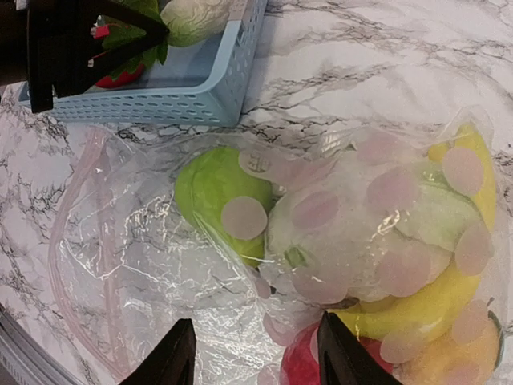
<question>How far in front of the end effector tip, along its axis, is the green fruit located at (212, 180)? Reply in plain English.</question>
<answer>The green fruit located at (212, 180) lies ahead of the gripper tips, along the gripper axis, by 9.1 cm.</answer>
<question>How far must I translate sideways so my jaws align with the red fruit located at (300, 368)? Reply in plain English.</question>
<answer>The horizontal offset in the image from the tool tip to the red fruit located at (300, 368) is 2.7 cm right.</answer>
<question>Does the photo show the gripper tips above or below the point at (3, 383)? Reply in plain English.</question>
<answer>In the photo, the gripper tips are above the point at (3, 383).</answer>
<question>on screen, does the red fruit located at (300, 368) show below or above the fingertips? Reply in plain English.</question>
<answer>In the image, the red fruit located at (300, 368) is below the fingertips.</answer>
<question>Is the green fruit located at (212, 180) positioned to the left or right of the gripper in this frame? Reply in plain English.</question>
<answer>The green fruit located at (212, 180) lies to the gripper's left.</answer>
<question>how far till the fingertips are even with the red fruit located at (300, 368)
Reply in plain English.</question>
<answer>Along where the gripper points, the separation between its tips and the red fruit located at (300, 368) is 1.6 cm.</answer>
